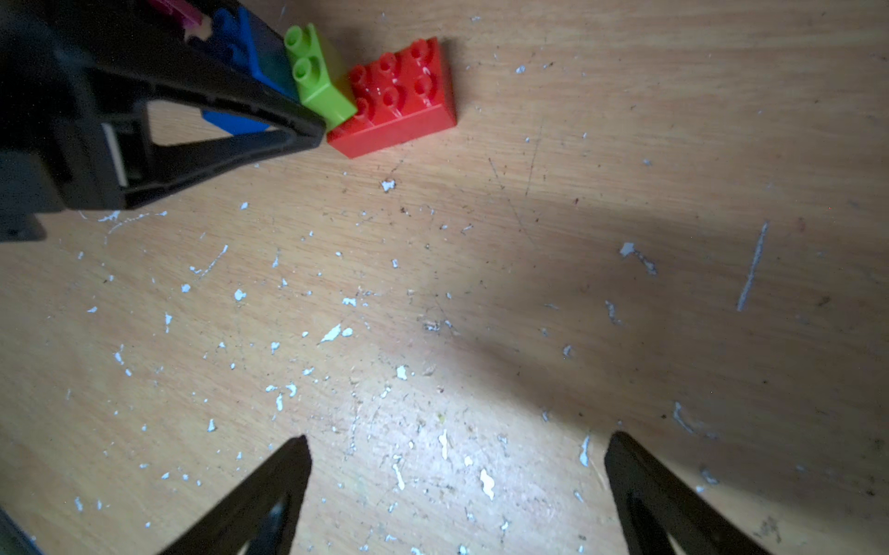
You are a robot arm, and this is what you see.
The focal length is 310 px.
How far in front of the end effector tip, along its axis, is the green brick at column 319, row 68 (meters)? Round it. Roughly 0.09 m
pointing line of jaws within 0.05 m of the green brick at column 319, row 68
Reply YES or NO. NO
